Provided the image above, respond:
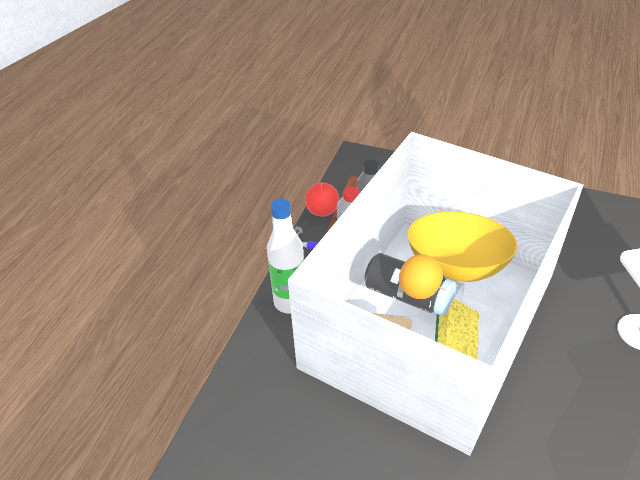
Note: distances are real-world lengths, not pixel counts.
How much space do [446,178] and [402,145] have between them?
110mm

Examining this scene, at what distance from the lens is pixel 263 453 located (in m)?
0.929

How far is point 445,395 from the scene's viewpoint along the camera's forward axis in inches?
33.46

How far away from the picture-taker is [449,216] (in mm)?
1101

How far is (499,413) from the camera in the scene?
0.963 meters

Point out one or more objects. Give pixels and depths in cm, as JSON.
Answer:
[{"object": "bowl", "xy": [463, 244], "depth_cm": 109.6}, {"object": "sponge", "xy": [459, 329], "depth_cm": 98.3}]

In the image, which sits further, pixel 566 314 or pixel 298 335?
pixel 566 314

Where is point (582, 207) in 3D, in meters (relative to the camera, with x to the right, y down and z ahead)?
(0.535, -0.066, 1.282)

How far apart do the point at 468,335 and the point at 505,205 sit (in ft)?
0.835

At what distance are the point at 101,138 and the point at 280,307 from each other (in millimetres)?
2020

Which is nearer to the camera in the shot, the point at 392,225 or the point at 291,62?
the point at 392,225

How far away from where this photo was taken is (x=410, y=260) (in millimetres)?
920

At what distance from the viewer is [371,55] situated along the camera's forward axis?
3.261 meters

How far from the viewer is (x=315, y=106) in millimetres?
2943

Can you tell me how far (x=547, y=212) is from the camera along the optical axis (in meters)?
1.061

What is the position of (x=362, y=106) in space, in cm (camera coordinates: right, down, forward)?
(19.8, -62.3, 293.1)

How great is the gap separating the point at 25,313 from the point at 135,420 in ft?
2.003

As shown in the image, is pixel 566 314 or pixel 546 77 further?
pixel 546 77
